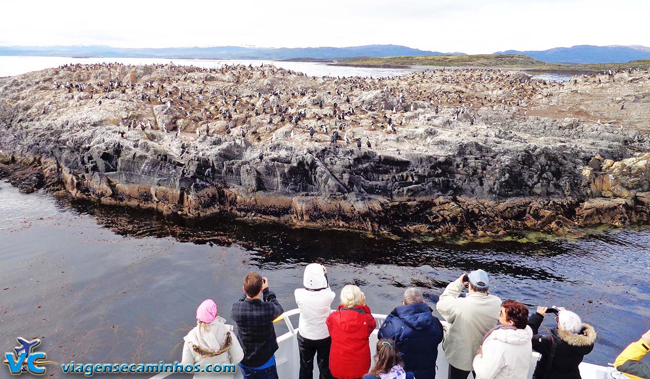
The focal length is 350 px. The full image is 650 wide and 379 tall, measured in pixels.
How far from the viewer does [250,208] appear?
2509 cm

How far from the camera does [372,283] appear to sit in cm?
1770

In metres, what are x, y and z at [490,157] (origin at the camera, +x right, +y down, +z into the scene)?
(12.14, -2.36, 25.31)

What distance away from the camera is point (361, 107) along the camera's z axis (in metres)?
38.1

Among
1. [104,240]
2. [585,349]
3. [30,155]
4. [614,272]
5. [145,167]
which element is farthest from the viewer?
[30,155]

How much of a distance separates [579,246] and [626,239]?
10.5ft

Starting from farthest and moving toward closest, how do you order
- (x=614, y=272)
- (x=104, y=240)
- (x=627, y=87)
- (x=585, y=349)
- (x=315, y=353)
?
(x=627, y=87) → (x=104, y=240) → (x=614, y=272) → (x=315, y=353) → (x=585, y=349)

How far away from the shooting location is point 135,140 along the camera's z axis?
29047mm

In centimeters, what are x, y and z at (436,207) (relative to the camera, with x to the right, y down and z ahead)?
(756, 122, 2334)

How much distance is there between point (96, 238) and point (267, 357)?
848 inches

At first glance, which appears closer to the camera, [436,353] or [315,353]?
[436,353]

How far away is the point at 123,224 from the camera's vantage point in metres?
23.9

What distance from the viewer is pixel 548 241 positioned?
2089 centimetres

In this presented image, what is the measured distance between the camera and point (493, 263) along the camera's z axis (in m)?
19.0

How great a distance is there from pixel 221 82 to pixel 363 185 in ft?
111

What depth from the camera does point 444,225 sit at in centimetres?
2250

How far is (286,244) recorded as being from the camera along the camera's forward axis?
71.0 ft

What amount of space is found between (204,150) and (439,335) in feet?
83.8

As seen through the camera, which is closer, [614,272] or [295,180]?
[614,272]

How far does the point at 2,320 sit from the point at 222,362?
1577 cm

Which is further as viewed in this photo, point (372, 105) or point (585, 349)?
point (372, 105)

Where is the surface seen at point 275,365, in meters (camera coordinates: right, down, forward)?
(-0.79, 2.82, 5.54)

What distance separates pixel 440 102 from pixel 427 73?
76.4 ft
